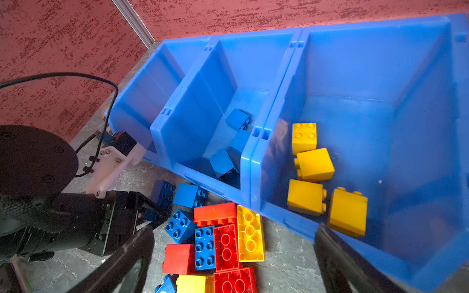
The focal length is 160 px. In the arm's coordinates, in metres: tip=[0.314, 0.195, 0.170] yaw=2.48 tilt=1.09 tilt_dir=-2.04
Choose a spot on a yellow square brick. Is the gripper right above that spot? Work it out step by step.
Yellow square brick: at (306, 193)
Where the gripper would land: (272, 252)
Offset right in the picture ≈ 0.055 m
Offset up in the picture ≈ 0.056 m
Picture right, in the arm's axes = (cos(yaw), sin(yaw)) = (cos(2.48), sin(2.48)) = (-0.789, 0.614)
Picture up, in the arm's axes = (-sin(yaw), cos(yaw)) = (-0.614, -0.789)
Move = offset right · picture right + offset up · picture up = 0.055 · (-0.789, 0.614) + 0.056 · (-0.614, -0.789) = (-0.078, -0.010) m
New position = tip + move = (0.314, 0.195) + (-0.078, -0.010) = (0.236, 0.185) m
Distance to move = √((-0.078)² + (-0.010)²) = 0.079 m
Lined up (within 0.02 m)? 0.079 ≥ 0.02, so no
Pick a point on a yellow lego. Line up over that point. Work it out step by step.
Yellow lego: at (349, 204)
Where the gripper would land: (272, 252)
Offset right in the picture ≈ 0.096 m
Offset up in the picture ≈ 0.039 m
Picture right, in the arm's axes = (cos(yaw), sin(yaw)) = (cos(2.48), sin(2.48)) = (-0.789, 0.614)
Picture up, in the arm's axes = (-sin(yaw), cos(yaw)) = (-0.614, -0.789)
Move = offset right · picture right + offset up · picture up = 0.096 · (-0.789, 0.614) + 0.039 · (-0.614, -0.789) = (-0.100, 0.028) m
New position = tip + move = (0.314, 0.195) + (-0.100, 0.028) = (0.214, 0.223) m
Distance to move = √((-0.100)² + 0.028²) = 0.104 m
Lined up to begin with (within 0.02 m)? 0.104 ≥ 0.02, so no
